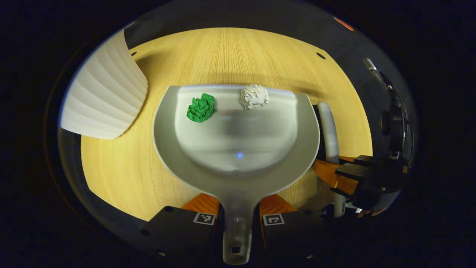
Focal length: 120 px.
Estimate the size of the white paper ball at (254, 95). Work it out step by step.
True size ≈ 4.0 cm
Edges: (239, 99), (268, 92)
Size in pixels = √((268 - 239)² + (99 - 92)²) = 30 px
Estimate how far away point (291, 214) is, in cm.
6.4
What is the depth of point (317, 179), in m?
0.183
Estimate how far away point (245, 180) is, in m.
0.132
